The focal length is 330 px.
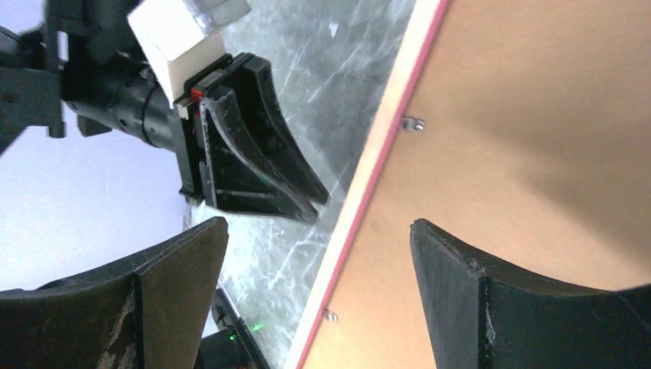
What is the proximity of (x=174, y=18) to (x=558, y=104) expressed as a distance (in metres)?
0.193

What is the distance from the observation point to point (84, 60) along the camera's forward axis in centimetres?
23.2

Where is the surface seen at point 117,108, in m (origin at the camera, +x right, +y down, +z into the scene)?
(-0.152, -0.053, 0.235)

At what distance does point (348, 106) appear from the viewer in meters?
0.276

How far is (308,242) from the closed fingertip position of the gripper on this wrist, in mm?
202

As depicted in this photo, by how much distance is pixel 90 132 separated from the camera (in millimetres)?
276

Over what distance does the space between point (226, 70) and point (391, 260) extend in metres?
0.176

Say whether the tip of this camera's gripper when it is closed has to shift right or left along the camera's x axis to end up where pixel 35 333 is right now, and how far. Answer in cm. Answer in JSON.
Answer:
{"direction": "left", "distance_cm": 4.2}

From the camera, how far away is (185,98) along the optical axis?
0.201 m

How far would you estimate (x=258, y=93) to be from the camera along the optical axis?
0.759ft

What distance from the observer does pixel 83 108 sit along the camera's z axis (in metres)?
0.244

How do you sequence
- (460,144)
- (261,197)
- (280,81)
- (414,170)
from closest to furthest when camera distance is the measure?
(460,144), (414,170), (261,197), (280,81)

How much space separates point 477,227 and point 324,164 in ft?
0.509

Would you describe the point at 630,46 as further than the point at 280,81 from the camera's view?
No

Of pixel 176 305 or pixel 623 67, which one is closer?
pixel 176 305

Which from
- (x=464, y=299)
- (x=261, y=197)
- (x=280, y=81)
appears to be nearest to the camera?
(x=464, y=299)

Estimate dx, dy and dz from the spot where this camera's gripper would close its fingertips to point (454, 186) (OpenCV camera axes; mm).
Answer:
(80, -17, 54)

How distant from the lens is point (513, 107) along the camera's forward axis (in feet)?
0.566

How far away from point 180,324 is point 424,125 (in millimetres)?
173

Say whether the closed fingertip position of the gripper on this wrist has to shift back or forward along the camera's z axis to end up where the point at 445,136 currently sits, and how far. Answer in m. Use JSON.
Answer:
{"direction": "forward", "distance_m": 0.054}

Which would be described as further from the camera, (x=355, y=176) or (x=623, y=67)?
(x=355, y=176)

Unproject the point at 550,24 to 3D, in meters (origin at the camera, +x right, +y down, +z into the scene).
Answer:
(0.104, -0.075, 0.156)

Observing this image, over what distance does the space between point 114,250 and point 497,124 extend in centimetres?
70.8

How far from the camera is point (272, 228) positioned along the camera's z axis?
40.3cm

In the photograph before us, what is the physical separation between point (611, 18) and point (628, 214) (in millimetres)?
84

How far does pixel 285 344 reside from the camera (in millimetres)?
412

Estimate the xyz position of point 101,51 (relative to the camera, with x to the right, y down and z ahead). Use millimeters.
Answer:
(-161, -91, 230)
